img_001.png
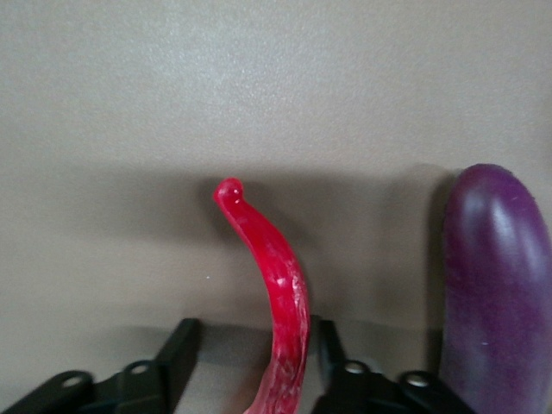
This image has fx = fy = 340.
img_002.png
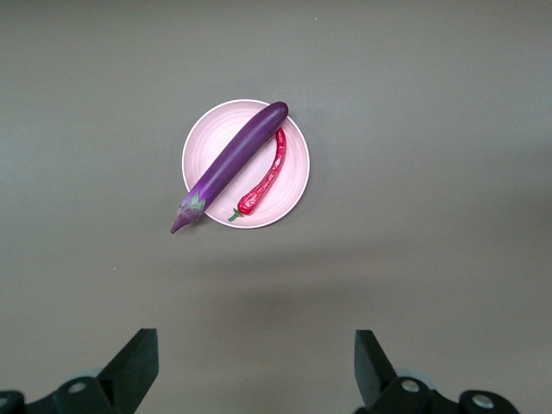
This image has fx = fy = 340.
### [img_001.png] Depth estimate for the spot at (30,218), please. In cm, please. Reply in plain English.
Measured from the camera, the spot at (30,218) is 13.0 cm away.

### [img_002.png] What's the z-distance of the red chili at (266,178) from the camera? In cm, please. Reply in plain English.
Measured from the camera, the red chili at (266,178) is 51.7 cm away.

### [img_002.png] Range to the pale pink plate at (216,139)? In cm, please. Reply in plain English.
The z-distance from the camera to the pale pink plate at (216,139) is 52.9 cm.

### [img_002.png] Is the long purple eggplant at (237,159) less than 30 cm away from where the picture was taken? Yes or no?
No

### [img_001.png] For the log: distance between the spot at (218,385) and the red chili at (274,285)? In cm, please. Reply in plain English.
The Euclidean distance from the spot at (218,385) to the red chili at (274,285) measures 6.3 cm.

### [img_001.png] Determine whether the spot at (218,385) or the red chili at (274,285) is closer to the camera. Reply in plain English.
Looking at the spot at (218,385) and the red chili at (274,285), what sits nearer the lens is the red chili at (274,285).

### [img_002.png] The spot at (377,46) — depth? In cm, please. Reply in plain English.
The distance between the lens and the spot at (377,46) is 51.2 cm.

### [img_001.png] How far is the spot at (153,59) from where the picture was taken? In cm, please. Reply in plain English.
Judging by eye, the spot at (153,59) is 12.1 cm from the camera.

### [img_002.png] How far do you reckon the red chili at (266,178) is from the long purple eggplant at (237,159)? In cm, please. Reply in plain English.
The straight-line distance between the red chili at (266,178) and the long purple eggplant at (237,159) is 6.3 cm.

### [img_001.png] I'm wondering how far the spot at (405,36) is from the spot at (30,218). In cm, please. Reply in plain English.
Between the spot at (30,218) and the spot at (405,36), the distance is 16.1 cm.

